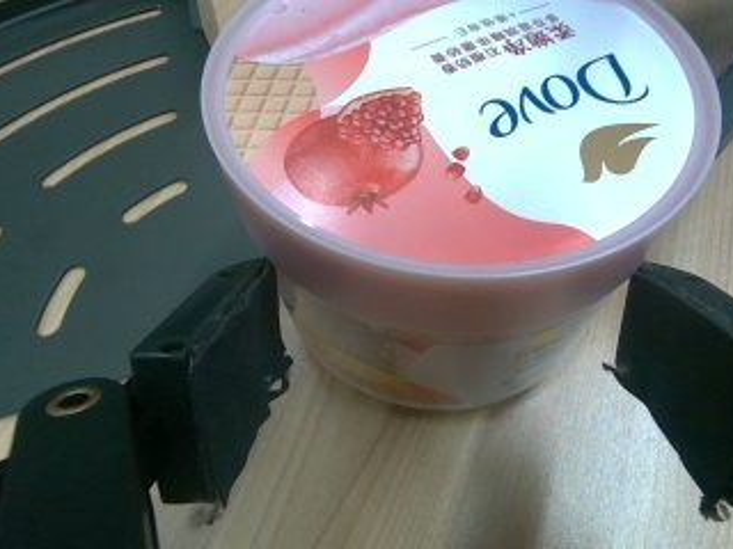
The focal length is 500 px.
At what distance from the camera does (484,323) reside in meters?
0.072

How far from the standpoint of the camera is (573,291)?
68 mm

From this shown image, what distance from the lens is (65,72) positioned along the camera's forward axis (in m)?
0.224

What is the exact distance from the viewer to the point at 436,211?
68 mm

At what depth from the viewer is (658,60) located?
0.261 ft

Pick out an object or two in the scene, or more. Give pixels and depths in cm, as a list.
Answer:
- tub [459,172]: 7.1 cm

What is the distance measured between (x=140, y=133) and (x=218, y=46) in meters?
0.129

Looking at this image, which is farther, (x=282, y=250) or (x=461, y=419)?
(x=461, y=419)

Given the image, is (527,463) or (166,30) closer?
(527,463)

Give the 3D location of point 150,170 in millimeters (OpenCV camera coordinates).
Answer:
(-79, -38, 189)

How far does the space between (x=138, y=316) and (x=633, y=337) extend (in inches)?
5.34

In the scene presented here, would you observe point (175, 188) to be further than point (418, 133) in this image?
Yes

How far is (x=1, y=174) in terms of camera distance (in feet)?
0.638

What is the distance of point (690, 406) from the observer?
0.071m

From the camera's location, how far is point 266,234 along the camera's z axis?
77mm

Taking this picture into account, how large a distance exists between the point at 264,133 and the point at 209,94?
0.013 metres

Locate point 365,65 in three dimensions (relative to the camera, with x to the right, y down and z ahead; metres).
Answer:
(0.000, -0.035, 0.083)
